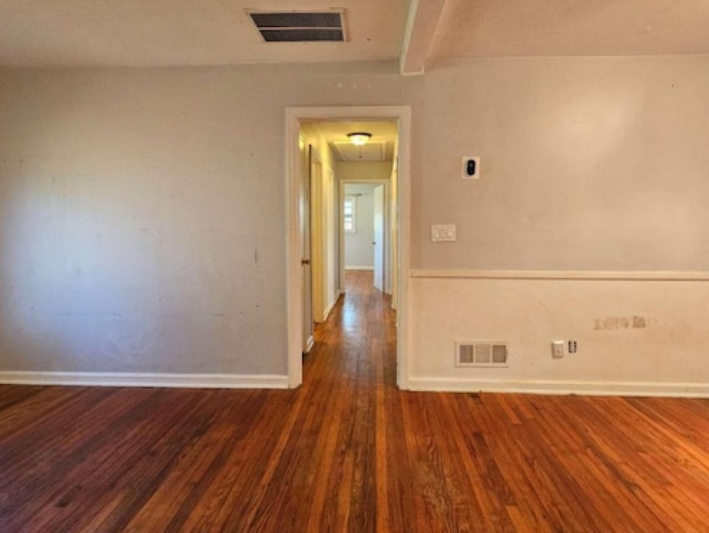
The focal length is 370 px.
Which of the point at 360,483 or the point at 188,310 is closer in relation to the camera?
the point at 360,483

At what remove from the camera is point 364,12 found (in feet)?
6.60

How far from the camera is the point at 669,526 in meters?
1.59

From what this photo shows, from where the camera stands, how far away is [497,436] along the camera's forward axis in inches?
88.7

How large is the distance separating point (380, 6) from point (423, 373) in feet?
7.94

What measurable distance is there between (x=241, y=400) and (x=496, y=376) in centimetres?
188

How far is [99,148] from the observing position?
279cm

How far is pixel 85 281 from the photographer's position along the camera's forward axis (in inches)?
115

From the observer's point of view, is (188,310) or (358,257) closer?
(188,310)

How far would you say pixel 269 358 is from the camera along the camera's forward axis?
9.60 ft

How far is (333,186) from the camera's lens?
5.94 meters

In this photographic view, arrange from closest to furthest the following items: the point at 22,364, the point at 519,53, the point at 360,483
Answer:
the point at 360,483 → the point at 519,53 → the point at 22,364

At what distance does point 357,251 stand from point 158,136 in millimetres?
7501

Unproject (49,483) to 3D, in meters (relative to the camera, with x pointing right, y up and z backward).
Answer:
(-1.47, -1.04, -1.87)

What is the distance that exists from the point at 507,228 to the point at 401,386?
1.41 metres

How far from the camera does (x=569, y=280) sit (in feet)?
8.96

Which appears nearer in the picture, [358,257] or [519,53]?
[519,53]

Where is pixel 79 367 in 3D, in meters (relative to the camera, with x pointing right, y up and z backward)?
(-2.15, -0.78, -2.99)

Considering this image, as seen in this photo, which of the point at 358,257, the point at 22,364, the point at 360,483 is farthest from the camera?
the point at 358,257

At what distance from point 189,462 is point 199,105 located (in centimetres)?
236

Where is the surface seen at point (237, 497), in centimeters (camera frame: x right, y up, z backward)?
(-53, -105, -177)

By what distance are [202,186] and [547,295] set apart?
2.70 m

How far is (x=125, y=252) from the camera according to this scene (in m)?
2.88
